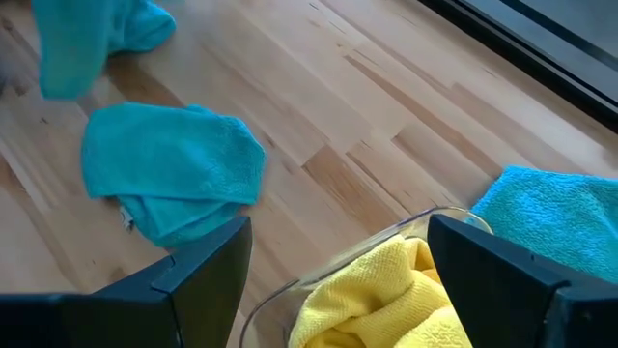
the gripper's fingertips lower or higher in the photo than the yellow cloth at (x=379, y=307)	higher
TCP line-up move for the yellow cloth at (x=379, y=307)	right 0.03 meters; down 0.09 meters
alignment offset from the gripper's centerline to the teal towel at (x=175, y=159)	left 0.15 meters; down 0.04 meters
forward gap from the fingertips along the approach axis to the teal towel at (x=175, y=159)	0.19 meters
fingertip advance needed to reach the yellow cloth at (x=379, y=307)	0.05 meters
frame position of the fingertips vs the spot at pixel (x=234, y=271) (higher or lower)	higher
